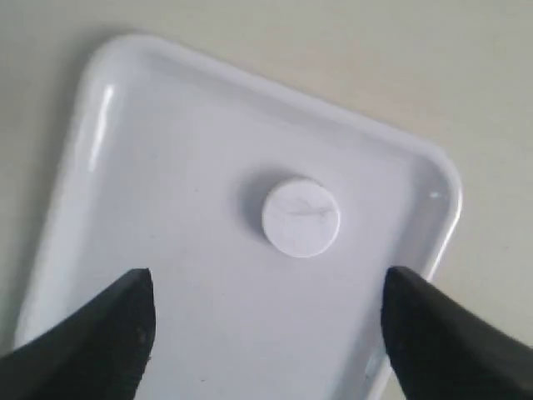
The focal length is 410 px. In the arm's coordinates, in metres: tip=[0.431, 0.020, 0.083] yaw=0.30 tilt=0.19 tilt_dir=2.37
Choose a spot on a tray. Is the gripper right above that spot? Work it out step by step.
Tray: at (184, 139)
Going straight down, the gripper lands at: (281, 219)
Error right in the image ≈ -0.052 m
Error up in the image ≈ 0.037 m
Image right, in the arm's axes = (cos(yaw), sin(yaw)) = (cos(0.30), sin(0.30)) = (0.955, 0.296)
Image up, in the arm's axes = (-sin(yaw), cos(yaw)) = (-0.296, 0.955)
Move = error right * image right + error up * image up = -0.052 * (0.955, 0.296) + 0.037 * (-0.296, 0.955) = (-0.061, 0.020) m
Target = tip + move = (0.431, 0.020) + (-0.061, 0.020) = (0.370, 0.040) m
Length of the move = sqrt((-0.061)^2 + 0.020^2) = 0.064 m
Lined up (within 0.02 m)? 0.064 >= 0.02, so no
